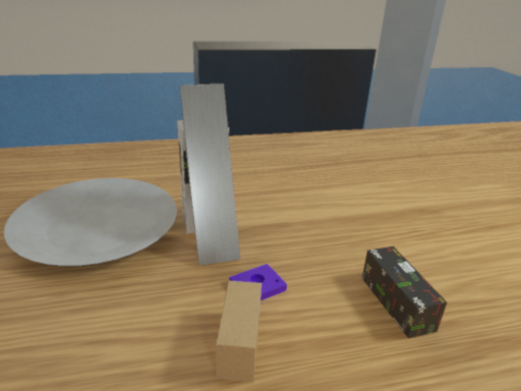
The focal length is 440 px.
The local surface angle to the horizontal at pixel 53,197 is 24°.
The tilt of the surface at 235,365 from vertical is 0°.
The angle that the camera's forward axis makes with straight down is 61°.
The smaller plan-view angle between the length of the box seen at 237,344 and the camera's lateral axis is 86°.
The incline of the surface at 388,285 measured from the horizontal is 90°.
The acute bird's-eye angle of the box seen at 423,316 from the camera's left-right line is 73°.
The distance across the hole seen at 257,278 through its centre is 2.0 cm.
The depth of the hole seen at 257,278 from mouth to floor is 0.8 cm.
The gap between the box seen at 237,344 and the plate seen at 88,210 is 15.9 cm.
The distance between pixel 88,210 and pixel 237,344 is 42.4 cm.
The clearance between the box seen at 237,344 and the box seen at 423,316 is 16.2 cm.
